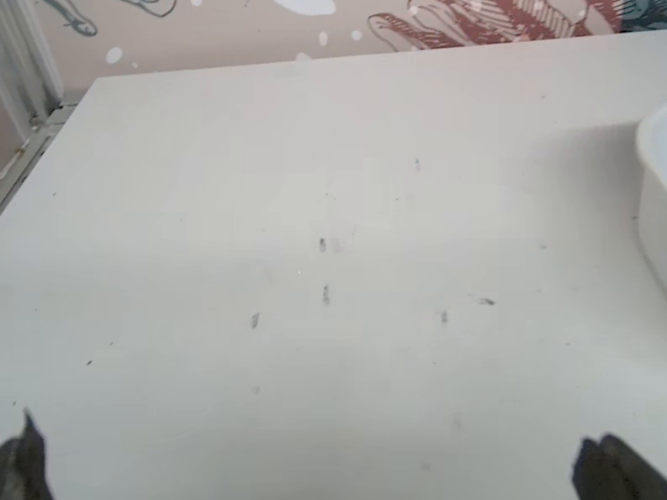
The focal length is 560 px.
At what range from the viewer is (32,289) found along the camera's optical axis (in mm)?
342

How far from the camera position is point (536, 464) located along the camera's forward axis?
0.25 metres

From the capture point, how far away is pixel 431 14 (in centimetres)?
48.5

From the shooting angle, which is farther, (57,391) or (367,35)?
(367,35)

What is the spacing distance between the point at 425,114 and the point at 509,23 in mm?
147

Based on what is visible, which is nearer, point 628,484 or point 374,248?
point 628,484

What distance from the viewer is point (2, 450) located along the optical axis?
91 millimetres

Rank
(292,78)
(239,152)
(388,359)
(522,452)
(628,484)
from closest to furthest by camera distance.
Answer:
1. (628,484)
2. (522,452)
3. (388,359)
4. (239,152)
5. (292,78)

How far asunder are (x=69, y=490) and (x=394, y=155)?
0.26 m

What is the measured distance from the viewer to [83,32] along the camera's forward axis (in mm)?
501

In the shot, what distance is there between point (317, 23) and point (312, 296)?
278mm

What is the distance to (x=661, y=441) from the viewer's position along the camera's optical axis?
252mm

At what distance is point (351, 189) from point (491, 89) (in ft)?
0.48

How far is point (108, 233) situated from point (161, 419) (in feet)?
0.45

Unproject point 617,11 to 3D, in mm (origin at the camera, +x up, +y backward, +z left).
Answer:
(196, -479, -247)

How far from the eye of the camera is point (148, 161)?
41.6cm

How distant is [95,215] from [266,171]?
0.392 ft

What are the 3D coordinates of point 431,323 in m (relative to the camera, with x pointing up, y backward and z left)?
(-0.031, -0.299, -0.048)

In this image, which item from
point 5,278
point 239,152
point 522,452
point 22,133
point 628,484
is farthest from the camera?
point 22,133

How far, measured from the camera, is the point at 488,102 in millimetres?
419

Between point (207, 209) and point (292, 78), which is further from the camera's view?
point (292, 78)

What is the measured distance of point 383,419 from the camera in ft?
0.89

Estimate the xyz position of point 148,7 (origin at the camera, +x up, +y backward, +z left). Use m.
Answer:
(0.209, -0.484, 0.171)
